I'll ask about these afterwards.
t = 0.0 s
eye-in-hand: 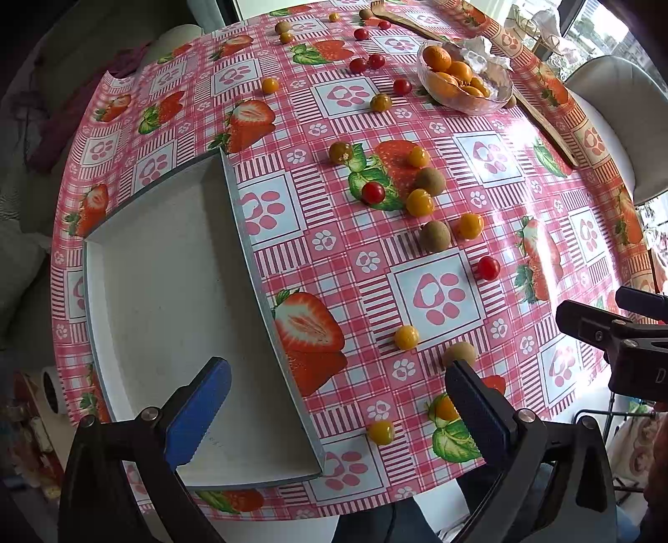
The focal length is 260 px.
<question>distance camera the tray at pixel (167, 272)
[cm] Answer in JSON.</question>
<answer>{"answer_cm": 21.4}</answer>
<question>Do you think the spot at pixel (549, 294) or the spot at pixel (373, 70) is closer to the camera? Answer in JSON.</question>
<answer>{"answer": "spot at pixel (549, 294)"}</answer>
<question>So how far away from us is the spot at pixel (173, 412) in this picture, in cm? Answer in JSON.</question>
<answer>{"answer_cm": 6.4}</answer>
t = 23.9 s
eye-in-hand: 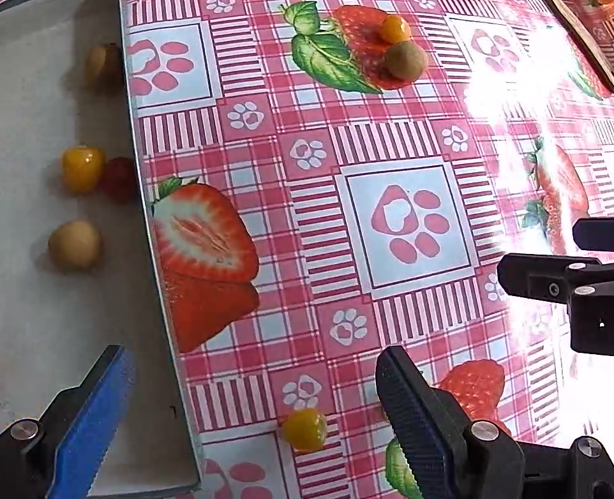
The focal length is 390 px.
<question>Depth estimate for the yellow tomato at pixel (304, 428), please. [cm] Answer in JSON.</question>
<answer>{"answer_cm": 16.9}</answer>
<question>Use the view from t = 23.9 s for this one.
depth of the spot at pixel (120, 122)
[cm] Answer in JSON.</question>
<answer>{"answer_cm": 19.2}</answer>
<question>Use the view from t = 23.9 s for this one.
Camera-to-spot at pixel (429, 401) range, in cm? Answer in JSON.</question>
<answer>{"answer_cm": 8.7}</answer>
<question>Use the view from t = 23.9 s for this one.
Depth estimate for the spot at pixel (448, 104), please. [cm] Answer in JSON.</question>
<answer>{"answer_cm": 23.9}</answer>
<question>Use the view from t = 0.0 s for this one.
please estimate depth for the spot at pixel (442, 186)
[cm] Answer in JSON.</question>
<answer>{"answer_cm": 20.1}</answer>
